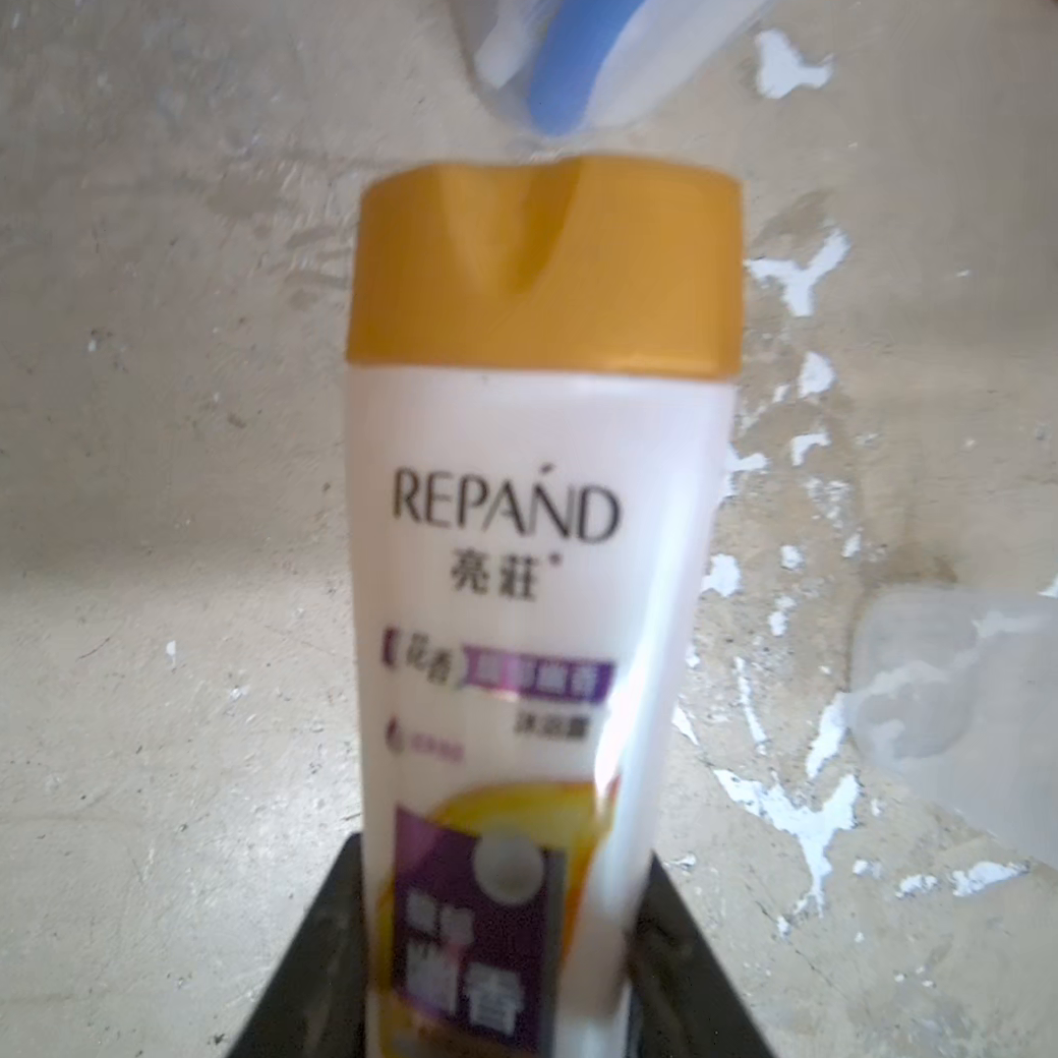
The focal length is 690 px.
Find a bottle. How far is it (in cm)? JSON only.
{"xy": [544, 479], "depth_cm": 6.0}
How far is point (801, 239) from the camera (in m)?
0.237
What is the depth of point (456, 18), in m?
0.200
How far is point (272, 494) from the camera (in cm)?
18.8
